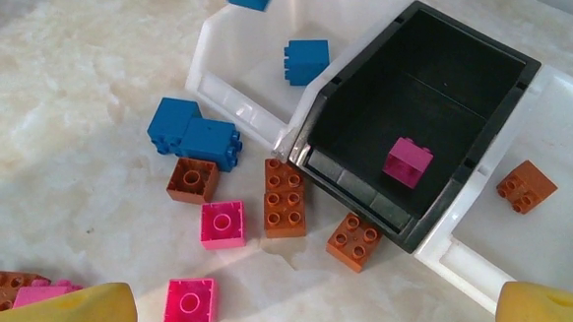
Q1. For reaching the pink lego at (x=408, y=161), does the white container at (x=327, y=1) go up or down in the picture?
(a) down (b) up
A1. a

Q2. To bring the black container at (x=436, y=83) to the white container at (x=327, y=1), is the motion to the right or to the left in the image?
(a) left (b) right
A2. a

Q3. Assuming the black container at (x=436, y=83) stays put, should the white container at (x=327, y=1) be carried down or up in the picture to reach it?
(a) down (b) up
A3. a

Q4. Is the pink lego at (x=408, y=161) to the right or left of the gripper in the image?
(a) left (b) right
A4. b

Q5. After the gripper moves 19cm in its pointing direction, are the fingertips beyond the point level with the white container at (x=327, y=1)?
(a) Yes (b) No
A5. b

